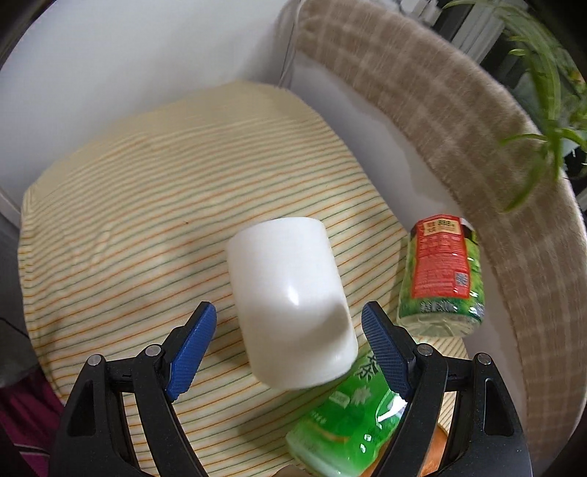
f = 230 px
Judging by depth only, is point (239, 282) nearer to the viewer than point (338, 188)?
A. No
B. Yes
B
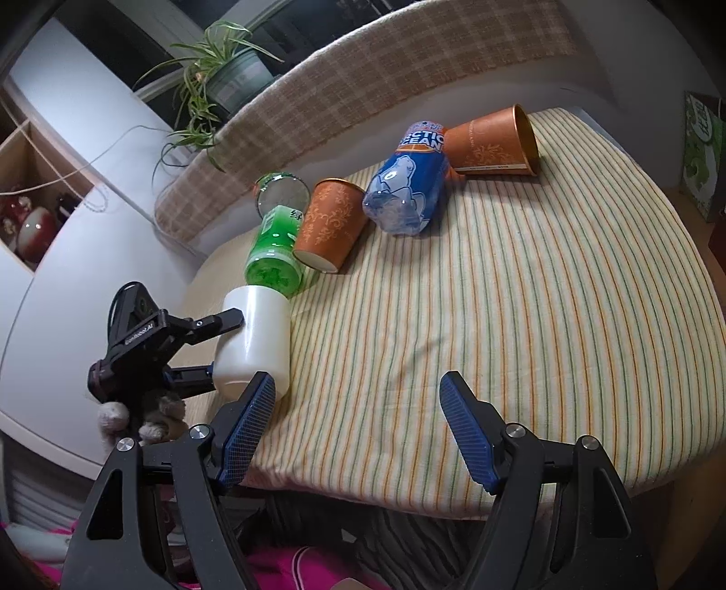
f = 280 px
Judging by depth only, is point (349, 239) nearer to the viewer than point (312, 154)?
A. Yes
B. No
A
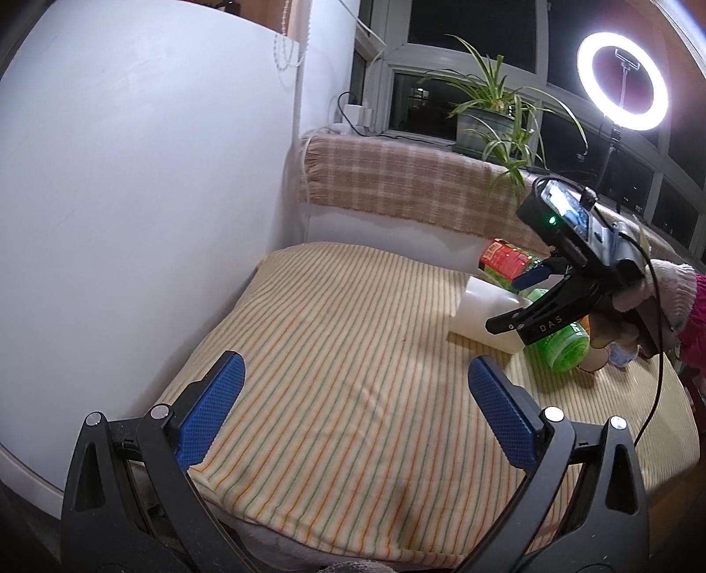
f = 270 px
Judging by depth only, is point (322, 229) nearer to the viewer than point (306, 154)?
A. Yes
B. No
B
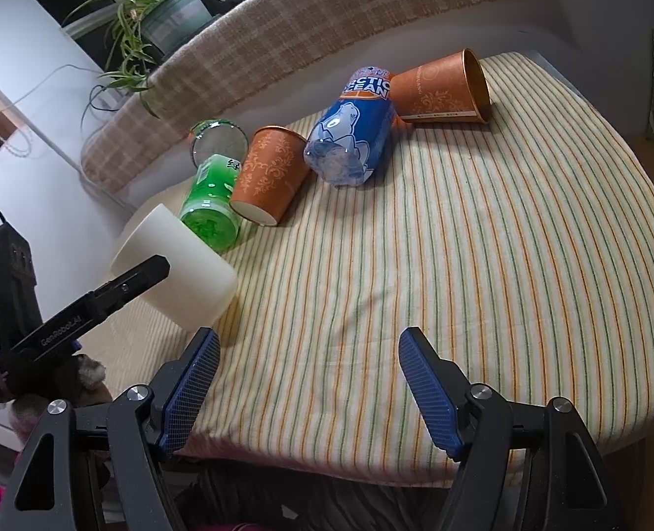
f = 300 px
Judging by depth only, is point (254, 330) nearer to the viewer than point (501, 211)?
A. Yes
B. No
B
